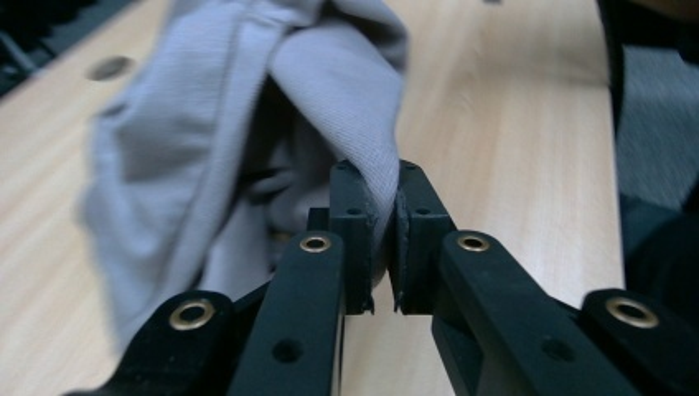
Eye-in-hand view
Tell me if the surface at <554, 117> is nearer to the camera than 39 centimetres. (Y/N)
Y
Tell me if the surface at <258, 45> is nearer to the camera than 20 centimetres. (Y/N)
Y
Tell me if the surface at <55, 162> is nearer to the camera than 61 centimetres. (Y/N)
Y
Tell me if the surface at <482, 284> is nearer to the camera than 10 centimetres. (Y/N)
Y
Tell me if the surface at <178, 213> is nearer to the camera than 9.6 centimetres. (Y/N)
N
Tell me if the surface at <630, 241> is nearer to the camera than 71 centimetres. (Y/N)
Y
